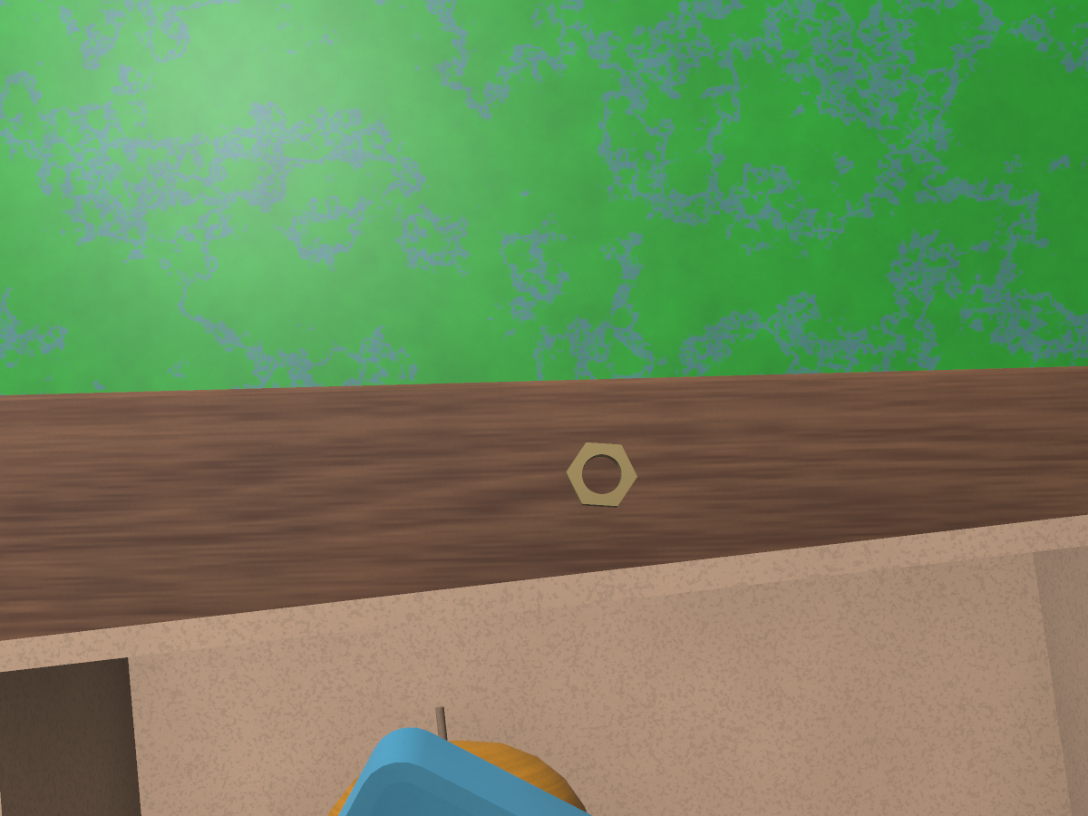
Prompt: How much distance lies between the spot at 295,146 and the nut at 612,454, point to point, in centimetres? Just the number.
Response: 80.1

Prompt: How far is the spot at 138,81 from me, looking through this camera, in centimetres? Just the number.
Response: 122.3

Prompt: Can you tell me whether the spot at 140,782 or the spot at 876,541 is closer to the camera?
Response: spot at 876,541

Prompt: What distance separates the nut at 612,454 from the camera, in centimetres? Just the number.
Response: 47.9

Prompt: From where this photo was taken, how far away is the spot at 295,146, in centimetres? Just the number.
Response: 121.7

